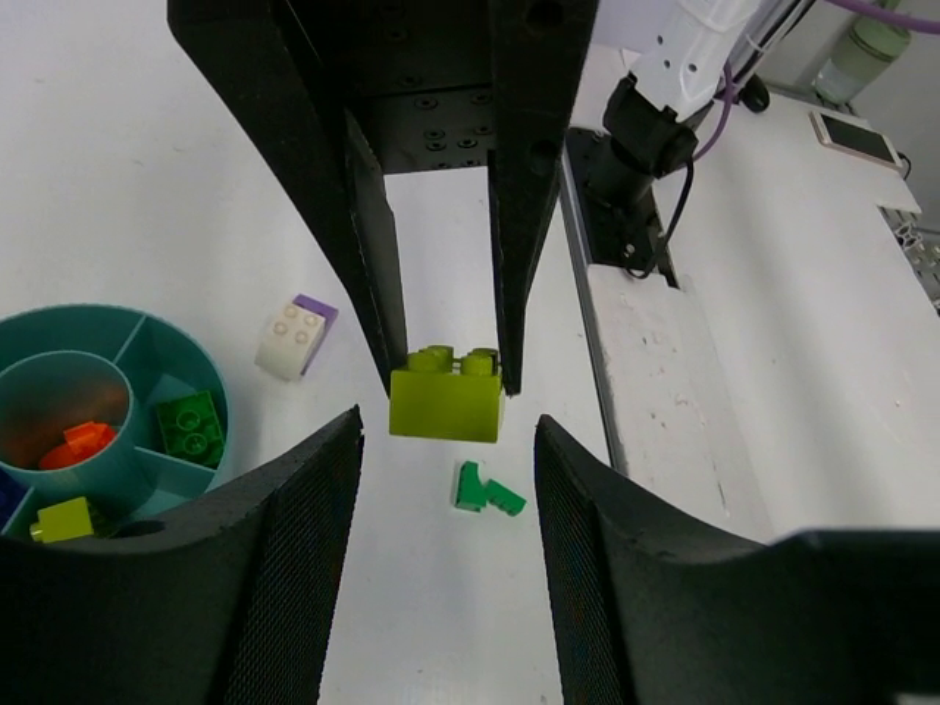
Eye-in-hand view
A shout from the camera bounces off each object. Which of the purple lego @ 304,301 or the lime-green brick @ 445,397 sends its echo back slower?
the purple lego
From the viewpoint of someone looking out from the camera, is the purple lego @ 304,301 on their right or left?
left
